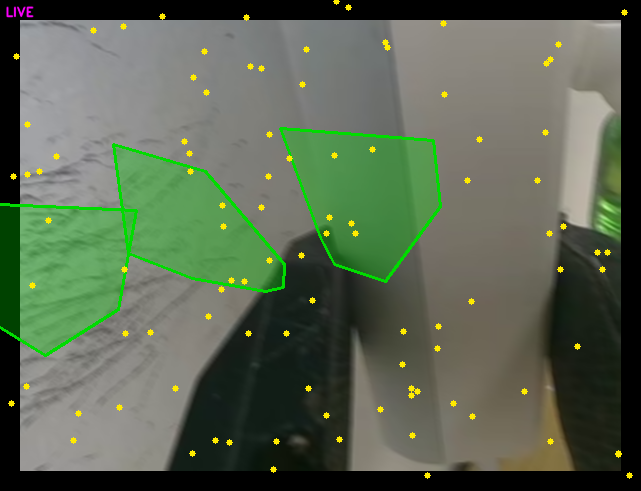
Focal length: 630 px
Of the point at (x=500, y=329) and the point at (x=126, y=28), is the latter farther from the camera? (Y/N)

Y.

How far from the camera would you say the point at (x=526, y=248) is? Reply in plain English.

The point at (x=526, y=248) sits about 0.074 metres away.

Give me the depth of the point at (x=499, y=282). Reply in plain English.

I'd estimate 0.079 metres.

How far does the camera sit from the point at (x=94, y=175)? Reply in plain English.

Somewhere near 0.127 metres.

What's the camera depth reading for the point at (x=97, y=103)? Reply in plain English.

The camera is 0.122 metres from the point at (x=97, y=103).

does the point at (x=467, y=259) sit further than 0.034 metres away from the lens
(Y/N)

Y.

